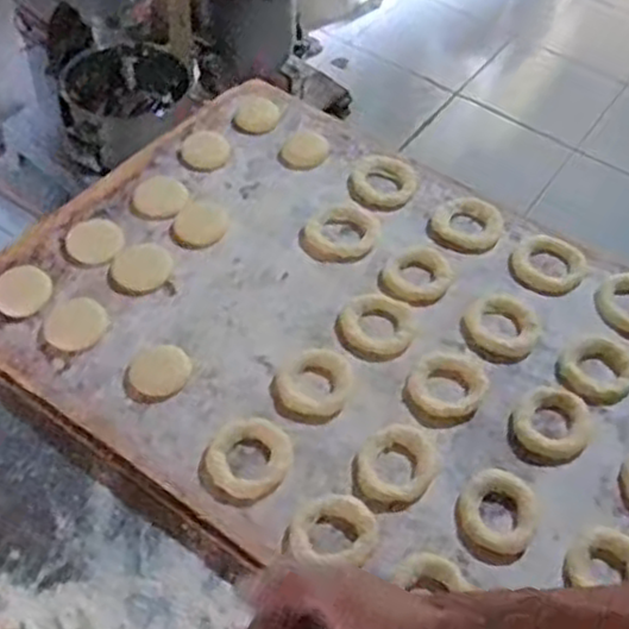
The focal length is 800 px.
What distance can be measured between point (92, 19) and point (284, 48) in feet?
1.762

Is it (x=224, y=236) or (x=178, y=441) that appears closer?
(x=178, y=441)

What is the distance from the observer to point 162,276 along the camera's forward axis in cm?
69.8

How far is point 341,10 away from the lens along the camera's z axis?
8.159 ft

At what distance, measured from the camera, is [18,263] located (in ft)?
2.299

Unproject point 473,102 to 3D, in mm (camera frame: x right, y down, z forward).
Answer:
(454, -602, 2248)

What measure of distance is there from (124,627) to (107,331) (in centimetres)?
23.0

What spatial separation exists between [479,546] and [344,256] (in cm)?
28.2

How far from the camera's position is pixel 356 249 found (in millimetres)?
723

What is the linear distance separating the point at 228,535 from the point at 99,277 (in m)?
0.254

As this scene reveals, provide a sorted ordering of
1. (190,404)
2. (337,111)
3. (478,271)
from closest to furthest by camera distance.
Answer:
(190,404), (478,271), (337,111)

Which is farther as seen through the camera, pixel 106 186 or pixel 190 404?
pixel 106 186

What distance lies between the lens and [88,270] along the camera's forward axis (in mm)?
695

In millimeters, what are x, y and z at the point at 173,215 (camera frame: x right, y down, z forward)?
(-130, -91, 741)

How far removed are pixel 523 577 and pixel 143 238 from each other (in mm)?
427

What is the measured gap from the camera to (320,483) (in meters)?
0.588

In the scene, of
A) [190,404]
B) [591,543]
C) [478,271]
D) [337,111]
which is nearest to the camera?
[591,543]

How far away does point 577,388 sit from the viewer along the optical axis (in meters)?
0.638

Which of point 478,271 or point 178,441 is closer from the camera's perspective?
point 178,441

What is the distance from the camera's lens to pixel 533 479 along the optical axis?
0.595 metres

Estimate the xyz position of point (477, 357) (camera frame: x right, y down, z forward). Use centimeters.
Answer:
(13.6, 3.5, 65.8)

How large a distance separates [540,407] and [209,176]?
377mm

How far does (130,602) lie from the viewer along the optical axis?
55.8cm
